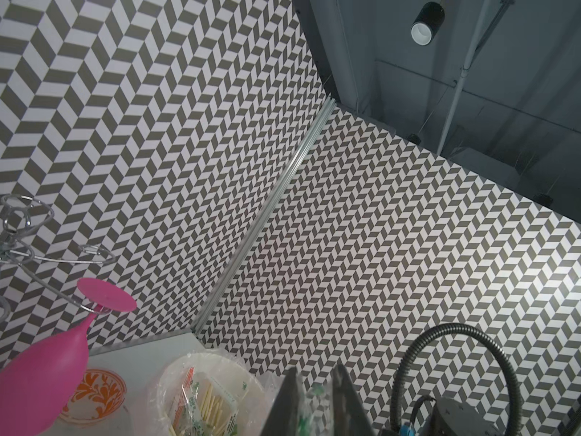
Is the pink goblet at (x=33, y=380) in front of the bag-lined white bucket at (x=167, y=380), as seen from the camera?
yes

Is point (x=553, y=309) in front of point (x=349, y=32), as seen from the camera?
yes

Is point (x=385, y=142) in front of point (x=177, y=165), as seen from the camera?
no

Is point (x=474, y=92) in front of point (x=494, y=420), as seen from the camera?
no

